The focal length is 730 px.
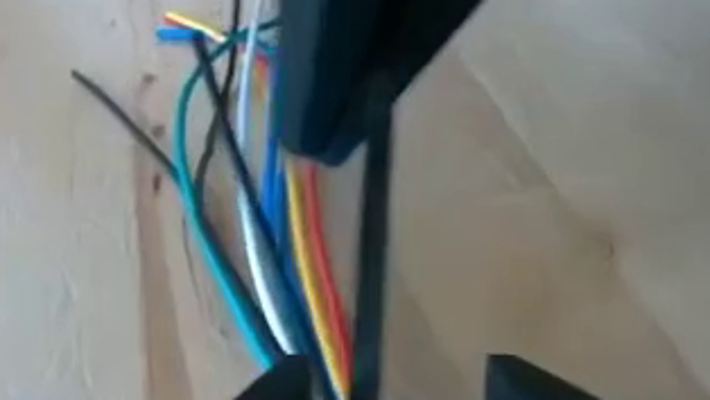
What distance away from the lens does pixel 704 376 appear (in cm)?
13.1

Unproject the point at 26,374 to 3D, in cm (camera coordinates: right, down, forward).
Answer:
(-7.1, 3.8, 15.3)

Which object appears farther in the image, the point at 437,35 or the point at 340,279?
the point at 340,279

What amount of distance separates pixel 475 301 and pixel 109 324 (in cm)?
8.0

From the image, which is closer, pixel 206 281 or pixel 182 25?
pixel 206 281

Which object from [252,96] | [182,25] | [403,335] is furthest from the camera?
[182,25]

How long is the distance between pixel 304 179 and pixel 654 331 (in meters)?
0.09

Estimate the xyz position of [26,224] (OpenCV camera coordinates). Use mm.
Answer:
(-86, 7, 188)

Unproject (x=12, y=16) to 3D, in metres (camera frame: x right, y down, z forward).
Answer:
(-0.127, -0.067, 0.271)

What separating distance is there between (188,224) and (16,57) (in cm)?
11.8

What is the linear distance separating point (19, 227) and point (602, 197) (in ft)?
0.47

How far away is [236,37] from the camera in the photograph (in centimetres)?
23.6

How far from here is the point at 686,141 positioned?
0.17 metres

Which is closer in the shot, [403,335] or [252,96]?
[403,335]

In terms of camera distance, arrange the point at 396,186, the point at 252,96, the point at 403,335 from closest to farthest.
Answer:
the point at 403,335, the point at 396,186, the point at 252,96

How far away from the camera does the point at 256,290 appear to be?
0.16 m

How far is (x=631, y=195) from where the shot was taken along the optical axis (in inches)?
6.47

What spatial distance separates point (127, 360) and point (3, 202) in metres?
0.07

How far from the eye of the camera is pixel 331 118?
12.5 centimetres

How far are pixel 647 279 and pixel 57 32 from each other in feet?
0.69

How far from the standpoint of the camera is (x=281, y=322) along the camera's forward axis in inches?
5.93

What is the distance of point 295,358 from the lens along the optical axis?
102 mm

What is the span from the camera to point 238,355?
149mm
